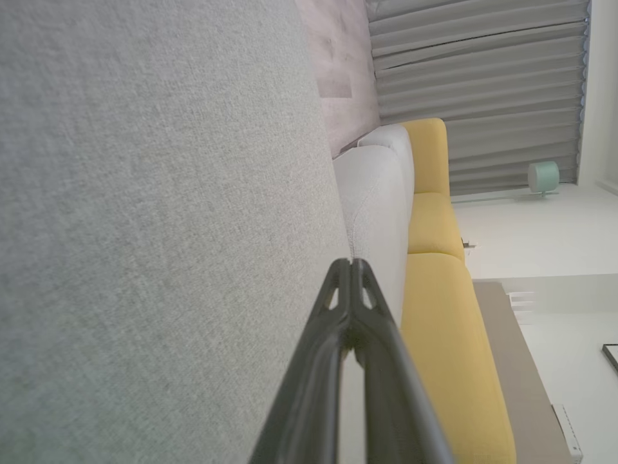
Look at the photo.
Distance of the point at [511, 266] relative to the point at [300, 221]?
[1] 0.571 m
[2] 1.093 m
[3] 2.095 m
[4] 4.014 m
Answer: [3]
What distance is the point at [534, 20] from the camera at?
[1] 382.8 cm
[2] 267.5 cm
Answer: [2]
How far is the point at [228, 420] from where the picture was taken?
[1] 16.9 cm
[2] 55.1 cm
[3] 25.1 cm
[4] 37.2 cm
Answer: [1]
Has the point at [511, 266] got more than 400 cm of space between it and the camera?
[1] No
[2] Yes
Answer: [1]
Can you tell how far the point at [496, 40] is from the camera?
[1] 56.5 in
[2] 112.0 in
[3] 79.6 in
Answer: [2]
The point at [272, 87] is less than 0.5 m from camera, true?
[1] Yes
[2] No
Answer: [1]
